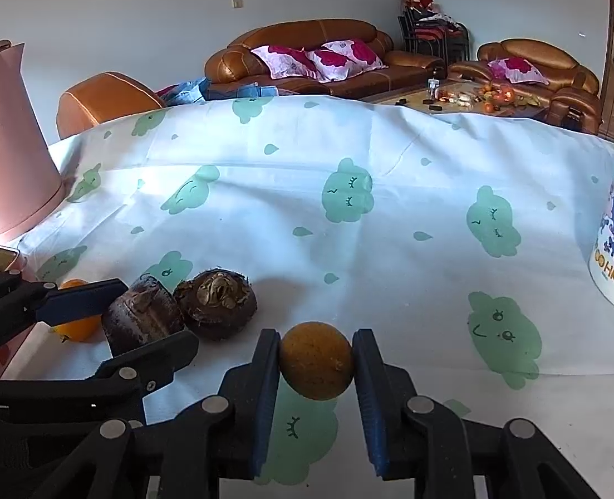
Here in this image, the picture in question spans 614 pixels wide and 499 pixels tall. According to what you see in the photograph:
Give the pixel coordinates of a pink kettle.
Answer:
(4,151)

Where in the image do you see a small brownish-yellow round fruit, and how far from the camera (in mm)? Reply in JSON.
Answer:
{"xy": [315, 360], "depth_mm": 103}

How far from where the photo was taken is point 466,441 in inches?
2.36

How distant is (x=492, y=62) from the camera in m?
2.595

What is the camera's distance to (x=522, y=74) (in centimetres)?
233.0

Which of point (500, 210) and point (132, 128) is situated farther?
point (132, 128)

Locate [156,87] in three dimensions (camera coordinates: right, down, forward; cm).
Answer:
(-113.8, -122.2, 219.3)

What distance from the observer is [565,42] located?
233.6cm

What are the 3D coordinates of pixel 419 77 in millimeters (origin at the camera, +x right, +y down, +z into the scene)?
(1005, -1554, 2682)

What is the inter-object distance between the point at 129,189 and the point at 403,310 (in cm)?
30.7

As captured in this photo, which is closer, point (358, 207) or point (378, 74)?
point (358, 207)

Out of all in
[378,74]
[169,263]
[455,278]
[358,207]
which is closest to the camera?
[455,278]

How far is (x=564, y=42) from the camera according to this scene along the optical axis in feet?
7.686

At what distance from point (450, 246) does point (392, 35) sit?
433.0cm

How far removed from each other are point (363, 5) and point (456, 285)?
4.011 meters

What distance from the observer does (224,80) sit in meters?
2.201

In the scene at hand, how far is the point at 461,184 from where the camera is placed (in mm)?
254

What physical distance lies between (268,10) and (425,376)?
3.195 meters

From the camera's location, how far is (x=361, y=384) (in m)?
0.096
